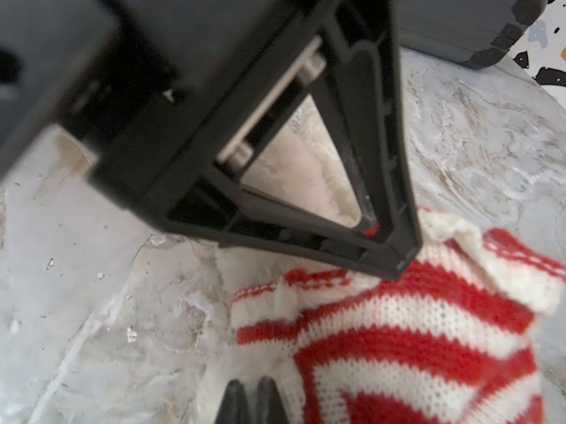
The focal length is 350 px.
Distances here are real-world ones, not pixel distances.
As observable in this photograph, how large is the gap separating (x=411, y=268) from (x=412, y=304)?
1.1 centimetres

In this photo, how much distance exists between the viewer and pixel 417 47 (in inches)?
17.43

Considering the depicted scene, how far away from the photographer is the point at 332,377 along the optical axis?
113mm

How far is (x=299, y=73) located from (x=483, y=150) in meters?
0.374

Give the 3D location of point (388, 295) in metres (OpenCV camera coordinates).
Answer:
(0.032, 0.024, 0.114)

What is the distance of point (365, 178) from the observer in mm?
96

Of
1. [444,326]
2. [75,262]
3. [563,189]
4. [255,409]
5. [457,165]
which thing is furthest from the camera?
[563,189]

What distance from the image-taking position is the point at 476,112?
0.419 metres

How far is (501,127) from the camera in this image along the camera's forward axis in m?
0.420

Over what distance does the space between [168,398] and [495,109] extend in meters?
0.456

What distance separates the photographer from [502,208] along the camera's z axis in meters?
0.335

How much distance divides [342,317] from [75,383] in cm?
12.6

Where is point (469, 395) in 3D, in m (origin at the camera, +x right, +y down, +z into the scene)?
(0.053, 0.049, 0.108)

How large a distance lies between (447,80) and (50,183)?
43.9cm

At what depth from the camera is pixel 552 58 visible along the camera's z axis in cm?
54.6

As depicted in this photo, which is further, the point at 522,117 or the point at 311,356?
the point at 522,117

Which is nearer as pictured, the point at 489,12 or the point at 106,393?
the point at 106,393

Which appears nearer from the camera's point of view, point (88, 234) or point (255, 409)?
point (255, 409)

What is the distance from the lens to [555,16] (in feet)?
1.749

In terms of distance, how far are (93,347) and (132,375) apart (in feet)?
0.073

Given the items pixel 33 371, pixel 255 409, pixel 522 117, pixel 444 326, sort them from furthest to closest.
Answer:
pixel 522 117 > pixel 33 371 > pixel 444 326 > pixel 255 409

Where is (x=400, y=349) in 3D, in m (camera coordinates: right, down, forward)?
(0.034, 0.038, 0.109)

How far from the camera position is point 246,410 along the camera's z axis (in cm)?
8.4
